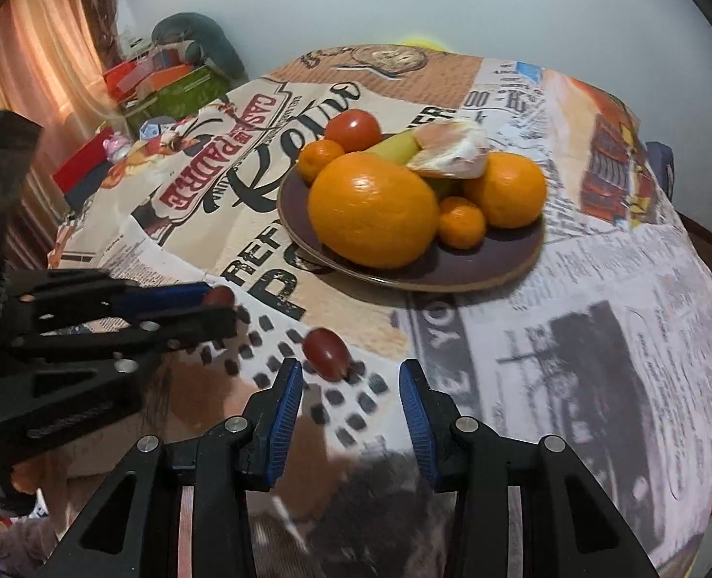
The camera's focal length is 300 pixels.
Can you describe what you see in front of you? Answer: A plate of mixed produce, including several orange fruits and a round red one, sits on a cloth printed with newspaper-style text and pictures. A small dark red oval item lies on the cloth near my gripper, and another black mechanical arm reaches in from the left. Behind the cloth-covered surface are a pale wall, an orange curtain and some colourful clutter.
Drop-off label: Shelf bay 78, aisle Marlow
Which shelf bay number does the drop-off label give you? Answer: The label gives shelf bay 78.
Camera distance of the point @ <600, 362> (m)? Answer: 0.126 metres
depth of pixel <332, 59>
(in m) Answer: 0.394 metres
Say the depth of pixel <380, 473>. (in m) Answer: 0.112 metres
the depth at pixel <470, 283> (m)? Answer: 0.143 metres
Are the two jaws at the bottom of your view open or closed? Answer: They are open, with a clear gap between their tips.
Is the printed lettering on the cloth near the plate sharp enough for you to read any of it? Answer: Yes, some of the larger lettering near the plate is clear enough to read.
